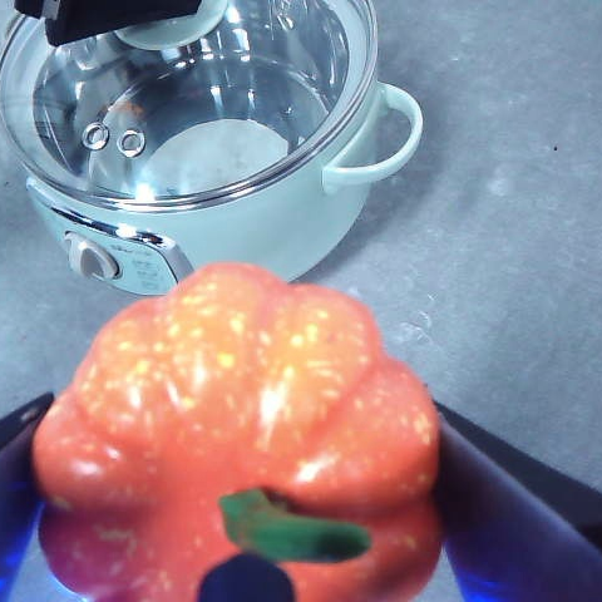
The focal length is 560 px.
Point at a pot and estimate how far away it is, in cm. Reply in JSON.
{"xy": [240, 233], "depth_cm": 32.9}
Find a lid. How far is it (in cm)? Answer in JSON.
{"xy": [203, 102], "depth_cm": 47.1}
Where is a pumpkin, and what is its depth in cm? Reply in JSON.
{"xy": [240, 413], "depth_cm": 8.8}
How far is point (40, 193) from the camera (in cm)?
34.8
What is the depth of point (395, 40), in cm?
53.1
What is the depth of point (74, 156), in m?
0.405
